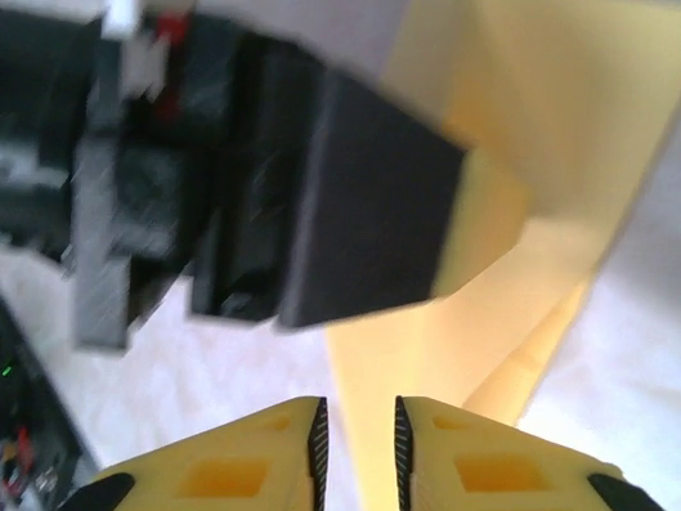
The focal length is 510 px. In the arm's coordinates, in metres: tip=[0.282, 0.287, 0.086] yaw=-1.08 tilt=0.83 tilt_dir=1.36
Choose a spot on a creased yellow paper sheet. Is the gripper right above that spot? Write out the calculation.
Creased yellow paper sheet: at (560, 85)
Going straight down, the gripper lands at: (523, 356)
Gap right in the picture: about 0.013 m
Gap up in the picture: about 0.079 m
Picture right, in the arm's axes = (cos(yaw), sin(yaw)) = (cos(-1.08), sin(-1.08)) = (0.471, -0.882)
Picture up, in the arm's axes = (-sin(yaw), cos(yaw)) = (0.882, 0.471)
Move = gap right * picture right + gap up * picture up = 0.013 * (0.471, -0.882) + 0.079 * (0.882, 0.471) = (0.076, 0.026) m
Target = tip + move = (0.282, 0.287) + (0.076, 0.026) = (0.358, 0.313) m
Distance to move = sqrt(0.076^2 + 0.026^2) = 0.080 m
Lined up (within 0.02 m)? 0.080 >= 0.02, so no
